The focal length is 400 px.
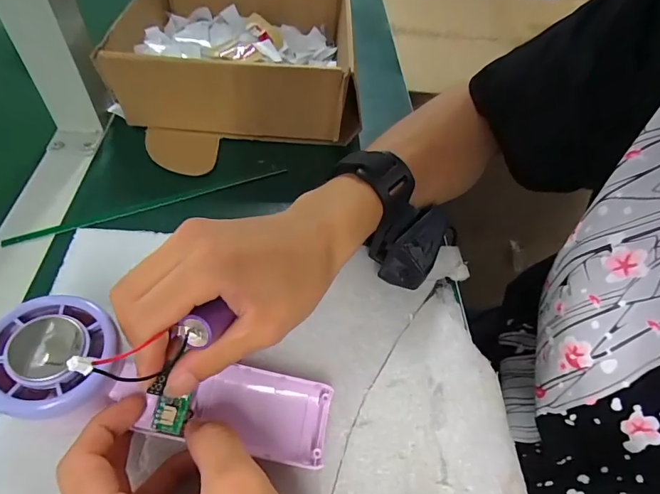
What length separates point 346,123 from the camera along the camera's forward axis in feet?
1.20

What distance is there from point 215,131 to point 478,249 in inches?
27.76

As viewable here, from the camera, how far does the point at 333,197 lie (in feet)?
0.81

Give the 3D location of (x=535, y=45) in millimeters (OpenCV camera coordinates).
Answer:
(150, -147, 299)

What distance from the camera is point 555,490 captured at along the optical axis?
0.23m

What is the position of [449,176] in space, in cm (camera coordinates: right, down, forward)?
(9.3, -5.5, 31.2)

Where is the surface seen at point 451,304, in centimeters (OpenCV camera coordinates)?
(8.5, 4.0, 27.9)

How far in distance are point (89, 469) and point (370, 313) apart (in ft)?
0.57

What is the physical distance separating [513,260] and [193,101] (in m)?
0.81

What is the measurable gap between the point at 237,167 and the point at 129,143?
0.356 feet

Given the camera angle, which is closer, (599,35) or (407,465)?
(407,465)

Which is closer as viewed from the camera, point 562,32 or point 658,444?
point 658,444

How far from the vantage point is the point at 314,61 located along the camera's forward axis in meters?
0.44

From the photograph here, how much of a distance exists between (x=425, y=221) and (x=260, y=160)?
16.6 cm

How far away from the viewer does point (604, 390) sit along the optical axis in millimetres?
217

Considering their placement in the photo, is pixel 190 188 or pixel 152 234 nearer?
pixel 152 234

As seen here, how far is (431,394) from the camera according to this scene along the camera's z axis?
0.23 metres

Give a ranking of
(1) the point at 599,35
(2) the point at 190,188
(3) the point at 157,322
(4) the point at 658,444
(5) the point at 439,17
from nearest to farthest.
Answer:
(3) the point at 157,322, (4) the point at 658,444, (1) the point at 599,35, (2) the point at 190,188, (5) the point at 439,17

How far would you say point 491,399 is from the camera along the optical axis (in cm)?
23.9

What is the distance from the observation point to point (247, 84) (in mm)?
334

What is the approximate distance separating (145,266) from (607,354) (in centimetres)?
24.5

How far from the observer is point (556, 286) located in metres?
0.24

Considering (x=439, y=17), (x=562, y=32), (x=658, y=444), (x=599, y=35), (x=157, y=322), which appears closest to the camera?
(x=157, y=322)
